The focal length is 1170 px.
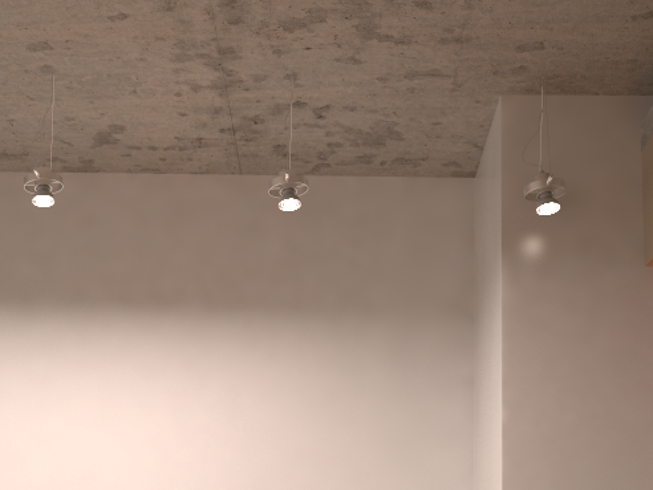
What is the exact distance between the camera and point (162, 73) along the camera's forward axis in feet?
13.2

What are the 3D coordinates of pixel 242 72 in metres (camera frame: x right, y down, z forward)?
(-0.29, -0.58, 4.02)

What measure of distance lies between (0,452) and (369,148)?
185 centimetres

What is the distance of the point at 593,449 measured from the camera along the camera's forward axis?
3741 millimetres

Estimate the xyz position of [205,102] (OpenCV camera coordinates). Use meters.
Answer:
(-0.44, -0.50, 4.23)

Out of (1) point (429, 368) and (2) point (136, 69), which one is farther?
(1) point (429, 368)

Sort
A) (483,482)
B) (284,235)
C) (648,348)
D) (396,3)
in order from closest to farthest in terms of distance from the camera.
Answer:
(396,3)
(648,348)
(483,482)
(284,235)

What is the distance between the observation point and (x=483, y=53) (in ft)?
12.8

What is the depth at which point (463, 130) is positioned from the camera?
14.5 feet

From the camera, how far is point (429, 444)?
446cm

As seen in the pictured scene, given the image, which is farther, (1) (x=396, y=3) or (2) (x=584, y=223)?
(2) (x=584, y=223)

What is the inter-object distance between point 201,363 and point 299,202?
101cm

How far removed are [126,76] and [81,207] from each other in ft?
2.98

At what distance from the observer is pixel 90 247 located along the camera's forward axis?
4.73m

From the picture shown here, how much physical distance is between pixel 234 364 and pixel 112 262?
662 millimetres

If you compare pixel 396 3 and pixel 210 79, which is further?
pixel 210 79

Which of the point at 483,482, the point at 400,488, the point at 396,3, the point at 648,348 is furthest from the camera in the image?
the point at 400,488

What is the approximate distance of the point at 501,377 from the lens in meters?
3.83

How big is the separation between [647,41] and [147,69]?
159 cm

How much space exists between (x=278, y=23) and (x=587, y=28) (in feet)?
3.07

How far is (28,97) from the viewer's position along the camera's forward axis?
4.21m

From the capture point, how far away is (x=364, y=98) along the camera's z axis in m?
4.20

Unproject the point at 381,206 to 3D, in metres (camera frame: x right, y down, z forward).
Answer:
(0.22, -0.15, 4.79)
